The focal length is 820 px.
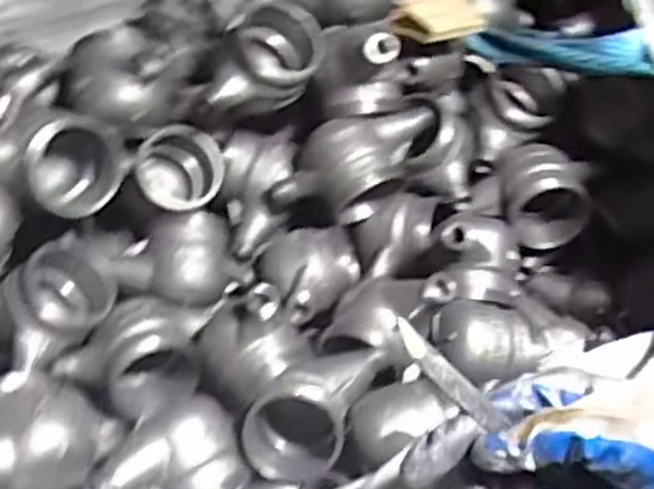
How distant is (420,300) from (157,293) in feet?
0.79

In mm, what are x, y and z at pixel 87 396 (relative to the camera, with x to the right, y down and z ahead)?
(-203, 129, 706)

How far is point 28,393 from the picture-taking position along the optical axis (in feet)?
2.09

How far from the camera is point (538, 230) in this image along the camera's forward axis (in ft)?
2.58

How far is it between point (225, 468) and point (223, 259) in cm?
22.0

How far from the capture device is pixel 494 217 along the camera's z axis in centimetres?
77.0

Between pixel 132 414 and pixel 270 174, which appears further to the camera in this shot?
pixel 270 174

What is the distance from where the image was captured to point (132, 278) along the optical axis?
0.75 m

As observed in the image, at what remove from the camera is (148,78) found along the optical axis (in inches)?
27.19

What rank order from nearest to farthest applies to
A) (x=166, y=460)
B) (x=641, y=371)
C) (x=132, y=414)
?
(x=641, y=371) < (x=166, y=460) < (x=132, y=414)

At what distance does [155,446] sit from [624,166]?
50.1 centimetres

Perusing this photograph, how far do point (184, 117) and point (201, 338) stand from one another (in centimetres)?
20.8

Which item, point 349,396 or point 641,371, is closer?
point 641,371

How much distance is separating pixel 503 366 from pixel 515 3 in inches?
15.51

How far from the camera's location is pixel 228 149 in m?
0.80

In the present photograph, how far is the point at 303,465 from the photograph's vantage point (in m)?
0.67

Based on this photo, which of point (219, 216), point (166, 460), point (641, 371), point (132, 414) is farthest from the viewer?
point (219, 216)

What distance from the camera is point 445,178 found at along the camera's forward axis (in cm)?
78.8

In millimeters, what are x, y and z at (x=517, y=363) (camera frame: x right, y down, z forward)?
(165, 103, 706)

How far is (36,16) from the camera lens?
1268mm

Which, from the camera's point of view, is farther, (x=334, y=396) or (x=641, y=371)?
(x=334, y=396)

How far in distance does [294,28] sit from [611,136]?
323 millimetres

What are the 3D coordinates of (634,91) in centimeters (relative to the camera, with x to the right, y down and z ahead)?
(30.4, -15.1, 79.2)
